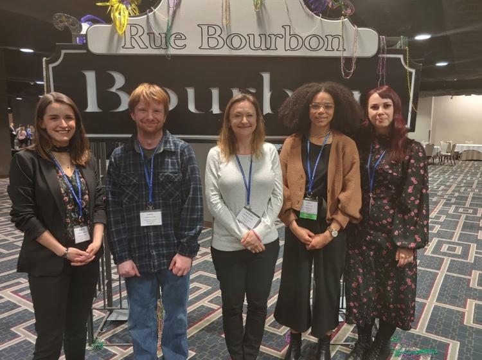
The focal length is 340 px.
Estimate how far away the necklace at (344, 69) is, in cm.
215.2
